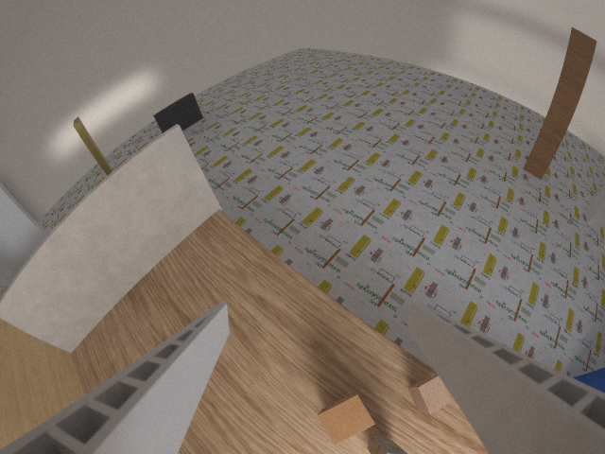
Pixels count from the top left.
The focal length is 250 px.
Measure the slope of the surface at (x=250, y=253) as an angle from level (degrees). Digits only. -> 0
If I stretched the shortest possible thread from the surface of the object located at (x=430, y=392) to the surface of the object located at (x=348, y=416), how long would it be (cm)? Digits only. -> 11.1
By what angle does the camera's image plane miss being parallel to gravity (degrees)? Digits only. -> 52
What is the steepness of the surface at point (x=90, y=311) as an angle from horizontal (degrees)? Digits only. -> 90
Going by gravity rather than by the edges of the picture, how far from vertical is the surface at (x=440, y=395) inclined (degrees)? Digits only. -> 90
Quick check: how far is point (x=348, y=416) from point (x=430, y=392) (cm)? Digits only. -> 18.8
